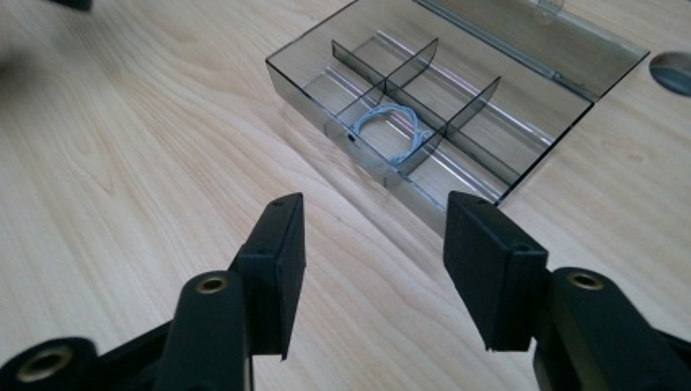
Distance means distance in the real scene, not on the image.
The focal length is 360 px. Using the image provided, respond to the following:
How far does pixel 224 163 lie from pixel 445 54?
20.5 centimetres

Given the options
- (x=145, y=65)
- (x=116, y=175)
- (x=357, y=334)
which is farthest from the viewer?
(x=145, y=65)

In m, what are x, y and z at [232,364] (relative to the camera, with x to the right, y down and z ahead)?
(-0.016, 0.024, 0.050)

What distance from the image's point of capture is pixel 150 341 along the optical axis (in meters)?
0.064

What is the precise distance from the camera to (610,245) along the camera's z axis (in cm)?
22.3

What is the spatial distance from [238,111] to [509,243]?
26.0 centimetres

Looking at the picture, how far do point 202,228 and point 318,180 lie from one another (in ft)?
0.285

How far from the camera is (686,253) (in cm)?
21.8

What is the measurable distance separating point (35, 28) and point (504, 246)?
18.77 inches

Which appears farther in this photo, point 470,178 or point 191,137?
point 191,137

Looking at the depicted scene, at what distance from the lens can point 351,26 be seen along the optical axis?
0.968 ft

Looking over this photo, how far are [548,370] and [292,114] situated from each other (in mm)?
252

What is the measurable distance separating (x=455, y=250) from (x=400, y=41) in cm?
26.6

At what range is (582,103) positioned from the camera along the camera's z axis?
22.3 cm

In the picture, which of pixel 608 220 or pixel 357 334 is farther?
pixel 608 220

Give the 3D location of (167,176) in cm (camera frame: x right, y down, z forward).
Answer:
(-13.3, -1.4, 26.5)

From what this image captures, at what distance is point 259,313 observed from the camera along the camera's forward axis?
2.88 inches

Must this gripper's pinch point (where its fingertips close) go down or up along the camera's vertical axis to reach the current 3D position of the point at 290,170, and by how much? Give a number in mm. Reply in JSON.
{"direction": "up", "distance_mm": 25}

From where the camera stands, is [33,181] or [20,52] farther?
[20,52]

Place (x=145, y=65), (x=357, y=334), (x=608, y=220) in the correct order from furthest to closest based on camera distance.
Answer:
(x=145, y=65)
(x=608, y=220)
(x=357, y=334)

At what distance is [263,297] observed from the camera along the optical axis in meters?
0.072

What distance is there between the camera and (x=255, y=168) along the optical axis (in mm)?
264

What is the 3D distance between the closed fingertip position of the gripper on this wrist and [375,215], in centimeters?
13.0

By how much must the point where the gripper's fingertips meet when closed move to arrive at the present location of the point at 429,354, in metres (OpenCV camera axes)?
(0.039, 0.084, 0.089)

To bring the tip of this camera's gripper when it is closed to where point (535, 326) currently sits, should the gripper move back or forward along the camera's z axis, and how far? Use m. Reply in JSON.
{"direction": "back", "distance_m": 0.040}

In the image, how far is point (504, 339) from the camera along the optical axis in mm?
75

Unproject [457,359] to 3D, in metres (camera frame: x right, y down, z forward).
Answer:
(0.063, 0.093, 0.199)
